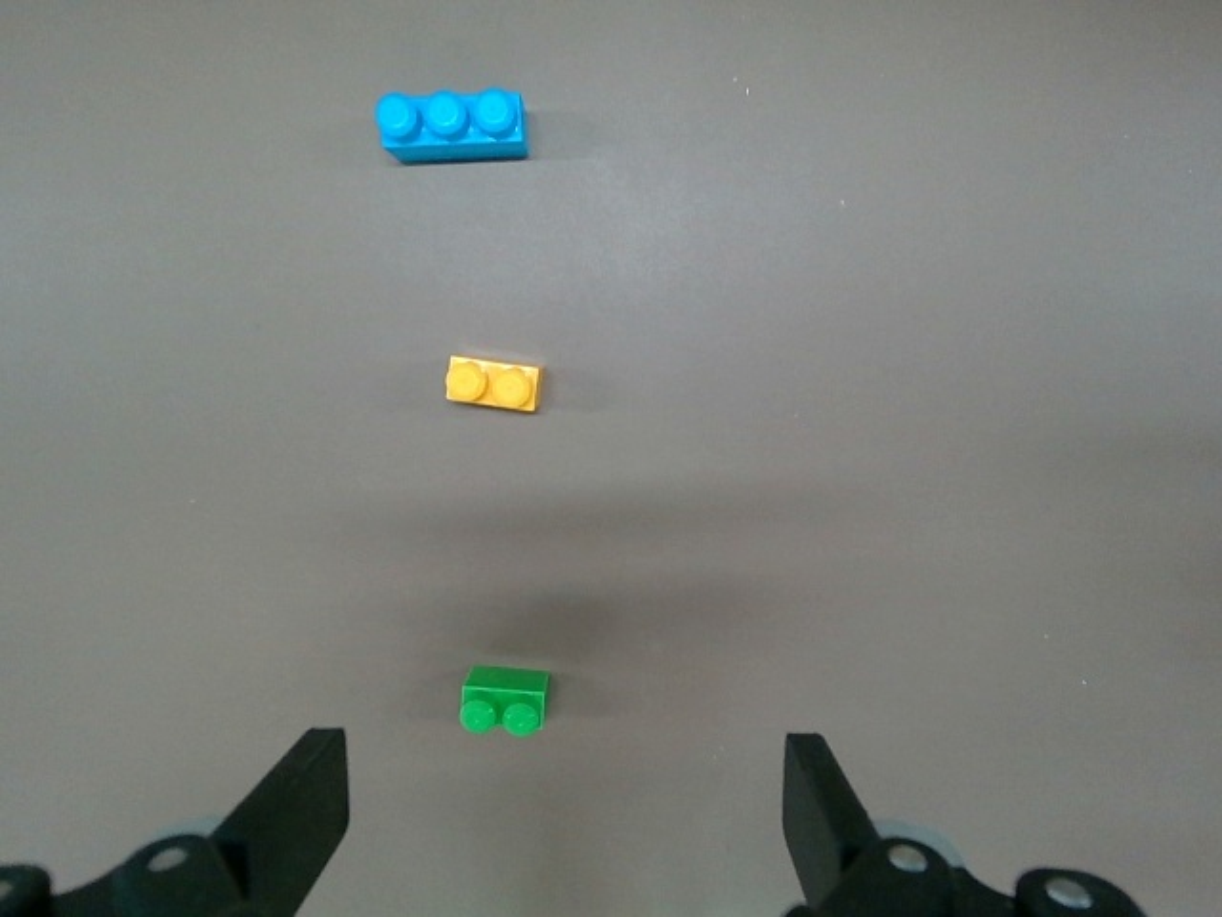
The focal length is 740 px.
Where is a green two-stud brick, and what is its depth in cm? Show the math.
Location: (505, 700)
Edge pixels: (460, 697), (547, 705)
Size in the image = √((547 − 460)² + (705 − 697)²) = 87 px
Physical size ≈ 6.5 cm
Distance from the camera = focal length × physical size / size in the image = 740 × 6.5 / 87 = 55.3 cm
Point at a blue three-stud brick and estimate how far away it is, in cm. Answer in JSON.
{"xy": [451, 127], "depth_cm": 48.1}
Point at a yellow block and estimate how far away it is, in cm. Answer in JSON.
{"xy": [493, 384], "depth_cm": 52.0}
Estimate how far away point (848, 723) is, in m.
0.607
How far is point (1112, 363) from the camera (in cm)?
55.4
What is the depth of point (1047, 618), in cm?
59.1
